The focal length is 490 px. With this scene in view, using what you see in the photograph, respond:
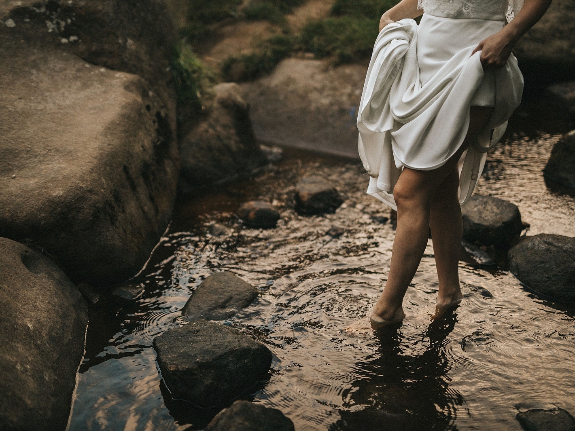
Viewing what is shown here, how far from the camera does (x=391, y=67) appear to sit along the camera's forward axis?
7.29 feet

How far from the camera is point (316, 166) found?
16.9 feet

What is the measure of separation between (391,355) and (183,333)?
0.97 meters

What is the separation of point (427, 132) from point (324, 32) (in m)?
5.13

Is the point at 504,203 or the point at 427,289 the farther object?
the point at 504,203

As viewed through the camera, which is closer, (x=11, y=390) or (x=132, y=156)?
(x=11, y=390)

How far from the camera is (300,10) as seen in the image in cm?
773

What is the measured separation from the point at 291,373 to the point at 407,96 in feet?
4.37

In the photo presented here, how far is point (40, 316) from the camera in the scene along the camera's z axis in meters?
2.19

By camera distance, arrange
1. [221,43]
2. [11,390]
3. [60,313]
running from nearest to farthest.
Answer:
1. [11,390]
2. [60,313]
3. [221,43]

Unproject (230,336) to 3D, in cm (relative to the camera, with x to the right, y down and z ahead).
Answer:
(-25, 54, 219)

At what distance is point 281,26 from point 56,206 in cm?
543

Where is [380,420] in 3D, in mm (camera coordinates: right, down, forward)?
(359, 794, 1906)

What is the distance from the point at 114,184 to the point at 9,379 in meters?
1.50

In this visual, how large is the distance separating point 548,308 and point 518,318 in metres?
0.23

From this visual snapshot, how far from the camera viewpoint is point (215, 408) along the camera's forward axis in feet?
6.68

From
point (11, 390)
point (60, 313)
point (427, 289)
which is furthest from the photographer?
point (427, 289)

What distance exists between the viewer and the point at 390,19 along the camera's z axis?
2.43 m

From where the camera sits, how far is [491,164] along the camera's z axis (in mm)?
4814

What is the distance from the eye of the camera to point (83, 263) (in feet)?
9.20

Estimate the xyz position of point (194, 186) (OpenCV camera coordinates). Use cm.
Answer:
(-88, -28, 467)

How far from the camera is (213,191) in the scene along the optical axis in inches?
180
